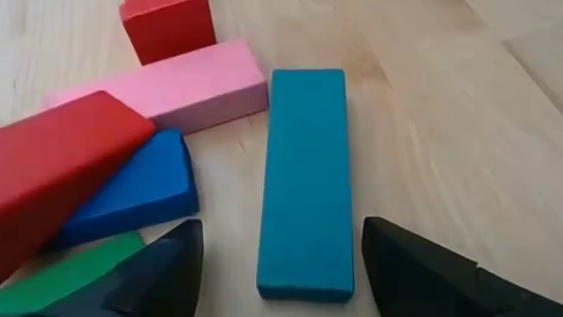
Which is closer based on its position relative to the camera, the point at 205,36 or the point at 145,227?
the point at 145,227

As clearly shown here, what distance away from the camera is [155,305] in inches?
2.59

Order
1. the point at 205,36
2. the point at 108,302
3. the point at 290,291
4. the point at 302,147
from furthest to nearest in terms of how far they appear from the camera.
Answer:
the point at 205,36 → the point at 302,147 → the point at 290,291 → the point at 108,302

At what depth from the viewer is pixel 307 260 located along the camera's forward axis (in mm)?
96

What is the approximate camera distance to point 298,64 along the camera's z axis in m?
0.151

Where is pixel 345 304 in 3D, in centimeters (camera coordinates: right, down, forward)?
(1.7, 3.9, 10.3)

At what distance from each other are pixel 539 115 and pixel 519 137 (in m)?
0.012

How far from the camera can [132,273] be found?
7.0cm

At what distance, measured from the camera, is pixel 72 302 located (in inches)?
2.36

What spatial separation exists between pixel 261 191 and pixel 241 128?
0.026 m

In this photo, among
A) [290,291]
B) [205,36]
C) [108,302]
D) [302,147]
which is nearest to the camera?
[108,302]

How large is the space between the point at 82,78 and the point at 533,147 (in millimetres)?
165

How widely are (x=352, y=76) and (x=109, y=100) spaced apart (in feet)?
0.285

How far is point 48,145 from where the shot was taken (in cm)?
10.0

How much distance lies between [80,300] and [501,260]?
0.106 meters

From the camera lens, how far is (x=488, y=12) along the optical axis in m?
0.163

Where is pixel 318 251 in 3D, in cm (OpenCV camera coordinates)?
(0.9, 2.4, 9.8)

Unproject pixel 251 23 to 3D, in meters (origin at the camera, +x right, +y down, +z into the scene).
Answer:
(-0.013, -0.058, 0.165)

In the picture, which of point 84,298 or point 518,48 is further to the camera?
point 518,48

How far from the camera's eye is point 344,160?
112mm

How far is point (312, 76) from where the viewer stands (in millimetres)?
130

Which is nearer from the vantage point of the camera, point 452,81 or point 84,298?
point 84,298

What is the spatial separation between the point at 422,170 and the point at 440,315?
2.39 inches
